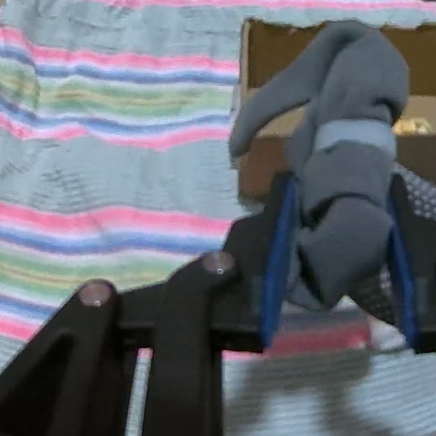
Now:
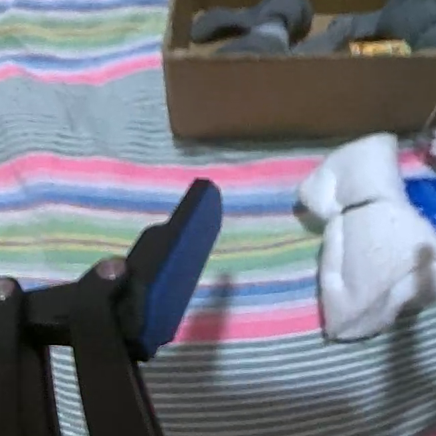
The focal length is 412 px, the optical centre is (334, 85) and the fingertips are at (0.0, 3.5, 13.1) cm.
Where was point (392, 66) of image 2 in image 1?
[417, 141]
